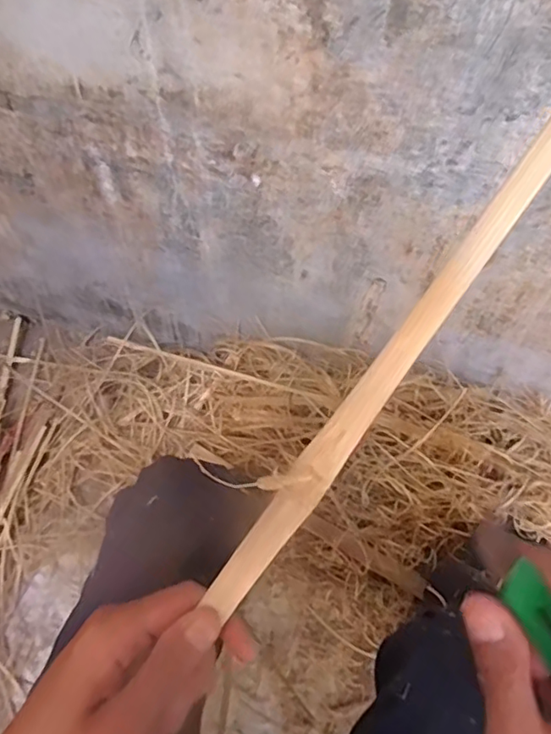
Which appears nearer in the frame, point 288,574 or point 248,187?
point 248,187

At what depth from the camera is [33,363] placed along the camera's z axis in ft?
3.692

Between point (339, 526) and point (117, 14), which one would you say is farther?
point (339, 526)

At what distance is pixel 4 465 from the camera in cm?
101.8

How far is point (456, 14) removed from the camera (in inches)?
18.55

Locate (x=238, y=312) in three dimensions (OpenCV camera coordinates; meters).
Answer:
(-0.065, -0.099, 0.965)

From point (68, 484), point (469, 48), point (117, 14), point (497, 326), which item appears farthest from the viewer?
point (68, 484)

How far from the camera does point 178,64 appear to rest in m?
0.598

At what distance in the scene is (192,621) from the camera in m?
0.303

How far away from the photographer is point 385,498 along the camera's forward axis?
2.980ft

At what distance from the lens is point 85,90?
670 millimetres

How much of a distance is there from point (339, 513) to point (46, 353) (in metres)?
0.686

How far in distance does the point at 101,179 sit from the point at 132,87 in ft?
0.607

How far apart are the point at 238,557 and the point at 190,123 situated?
1.786 feet

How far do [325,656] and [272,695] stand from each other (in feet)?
0.322

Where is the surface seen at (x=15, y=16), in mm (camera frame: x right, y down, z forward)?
(-304, -411, 609)

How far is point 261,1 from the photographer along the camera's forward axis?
0.513 meters

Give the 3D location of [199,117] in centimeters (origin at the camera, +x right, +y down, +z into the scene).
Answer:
(-9.3, -30.7, 64.9)

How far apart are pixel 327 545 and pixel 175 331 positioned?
18.75 inches

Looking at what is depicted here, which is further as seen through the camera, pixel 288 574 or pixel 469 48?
pixel 288 574

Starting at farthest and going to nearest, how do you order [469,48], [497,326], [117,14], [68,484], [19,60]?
1. [68,484]
2. [497,326]
3. [19,60]
4. [117,14]
5. [469,48]

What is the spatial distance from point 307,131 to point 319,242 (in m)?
0.178

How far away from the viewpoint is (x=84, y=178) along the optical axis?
79.9 cm
